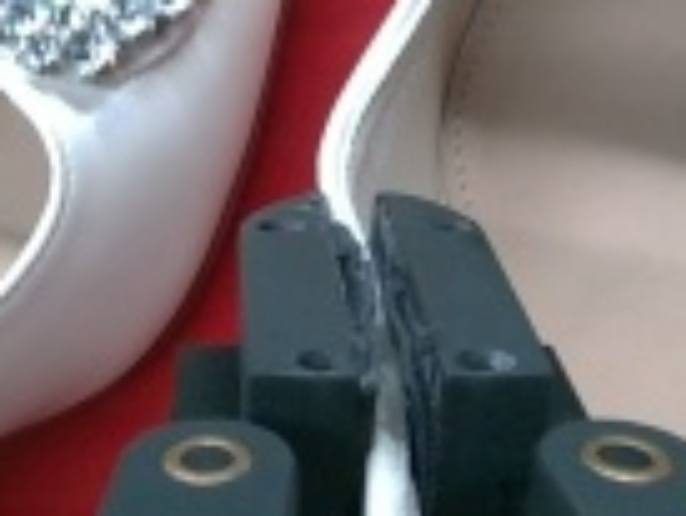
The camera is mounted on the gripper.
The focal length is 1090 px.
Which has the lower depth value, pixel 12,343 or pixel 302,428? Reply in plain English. The nearer to the camera, of pixel 12,343 and pixel 302,428, is pixel 302,428.
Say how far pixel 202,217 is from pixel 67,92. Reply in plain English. Between pixel 202,217 and pixel 67,92, the distance is 3.0 cm.
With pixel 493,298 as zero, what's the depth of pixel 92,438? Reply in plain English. Pixel 92,438 is more remote from the camera than pixel 493,298 by 10.1 cm.
